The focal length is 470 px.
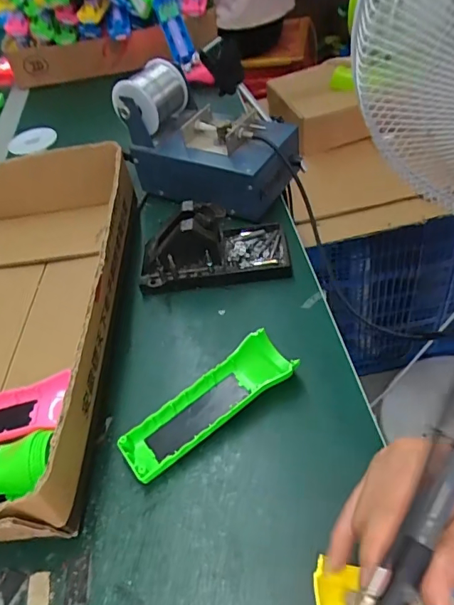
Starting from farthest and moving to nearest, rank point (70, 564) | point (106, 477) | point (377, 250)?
point (377, 250)
point (106, 477)
point (70, 564)

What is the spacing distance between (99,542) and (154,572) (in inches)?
1.84

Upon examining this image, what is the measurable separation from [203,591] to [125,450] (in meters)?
0.115

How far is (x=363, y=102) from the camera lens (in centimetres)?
45.0

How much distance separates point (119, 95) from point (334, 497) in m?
0.471

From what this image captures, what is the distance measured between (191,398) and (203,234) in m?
0.165

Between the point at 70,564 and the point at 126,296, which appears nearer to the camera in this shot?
the point at 70,564

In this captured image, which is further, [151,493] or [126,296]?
[126,296]

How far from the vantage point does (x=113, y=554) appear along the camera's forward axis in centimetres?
32.7

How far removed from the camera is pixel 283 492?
33.9cm

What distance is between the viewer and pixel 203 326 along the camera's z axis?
465mm

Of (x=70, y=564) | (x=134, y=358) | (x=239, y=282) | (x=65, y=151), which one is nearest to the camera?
(x=70, y=564)

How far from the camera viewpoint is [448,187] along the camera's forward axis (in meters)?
0.577

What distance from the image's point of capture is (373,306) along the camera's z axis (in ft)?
3.390

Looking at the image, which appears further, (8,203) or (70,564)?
(8,203)

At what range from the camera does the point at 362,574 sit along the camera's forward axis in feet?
0.715

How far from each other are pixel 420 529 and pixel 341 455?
5.37 inches

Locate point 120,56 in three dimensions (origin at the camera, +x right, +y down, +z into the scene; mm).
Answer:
(-200, -462, 875)

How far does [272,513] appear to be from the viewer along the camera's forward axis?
1.087ft

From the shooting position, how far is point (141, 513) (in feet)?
1.130

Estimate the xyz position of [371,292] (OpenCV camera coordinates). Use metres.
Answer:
(0.313, -0.021, 1.007)

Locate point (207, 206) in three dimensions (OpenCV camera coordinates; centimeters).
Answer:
(-2.0, -9.8, 47.3)

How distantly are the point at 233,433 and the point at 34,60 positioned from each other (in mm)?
881
